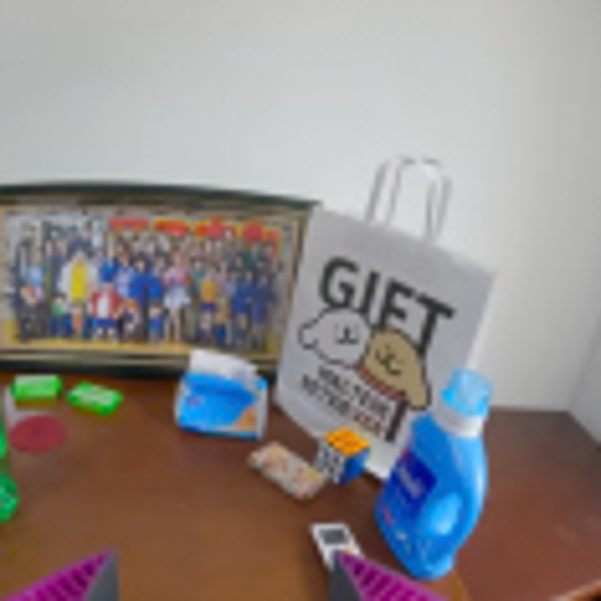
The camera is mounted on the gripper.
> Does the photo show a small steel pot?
no
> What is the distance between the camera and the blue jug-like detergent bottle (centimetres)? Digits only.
45.9
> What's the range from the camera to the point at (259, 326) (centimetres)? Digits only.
84.5
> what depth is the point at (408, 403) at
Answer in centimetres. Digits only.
60.4
